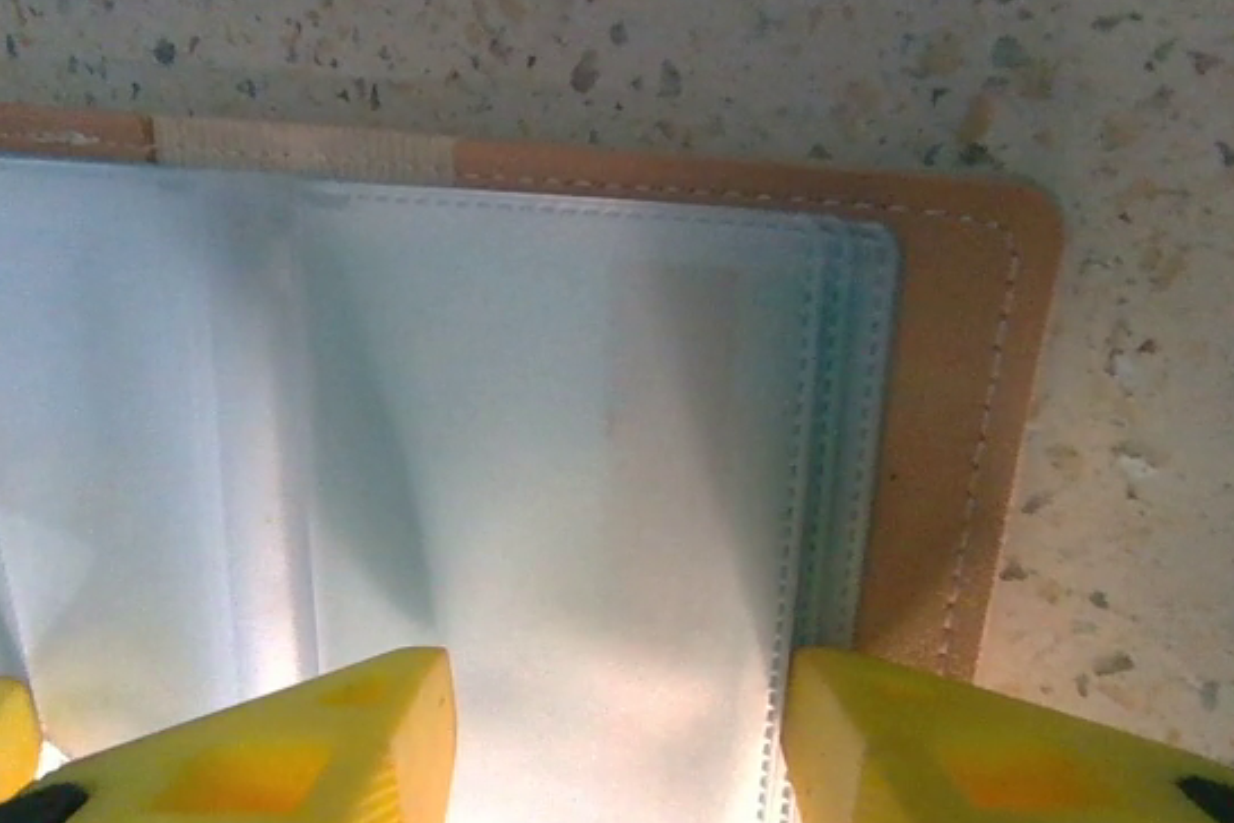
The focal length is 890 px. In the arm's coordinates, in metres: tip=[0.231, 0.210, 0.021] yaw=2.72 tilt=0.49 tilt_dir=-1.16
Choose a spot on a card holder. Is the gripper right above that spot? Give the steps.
Card holder: pixel (270, 428)
Going straight down, the gripper lands at: (651, 657)
Gap right in the picture ≈ -0.052 m
Gap up in the picture ≈ 0.024 m
Picture right, in the arm's axes = (cos(yaw), sin(yaw)) = (cos(2.72), sin(2.72)) = (-0.912, 0.409)
Picture up, in the arm's axes = (-sin(yaw), cos(yaw)) = (-0.409, -0.912)
Move = gap right × picture right + gap up × picture up = -0.052 × (-0.912, 0.409) + 0.024 × (-0.409, -0.912) = (0.038, -0.043) m
Target = tip + move = (0.231, 0.210) + (0.038, -0.043) = (0.269, 0.167) m
Distance to move = √(0.038² + (-0.043)²) = 0.057 m
Lined up (within 0.02 m)? 0.057 ≥ 0.02, so no
